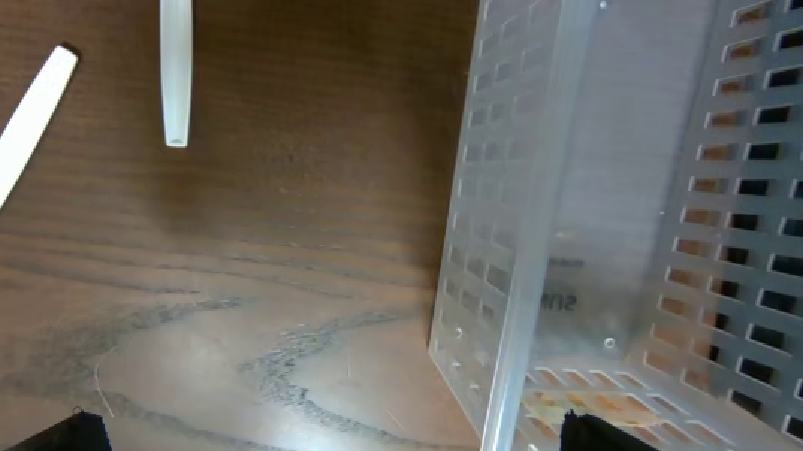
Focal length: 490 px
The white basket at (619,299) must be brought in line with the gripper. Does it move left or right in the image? Left
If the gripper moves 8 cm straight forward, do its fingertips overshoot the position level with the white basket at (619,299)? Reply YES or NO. NO
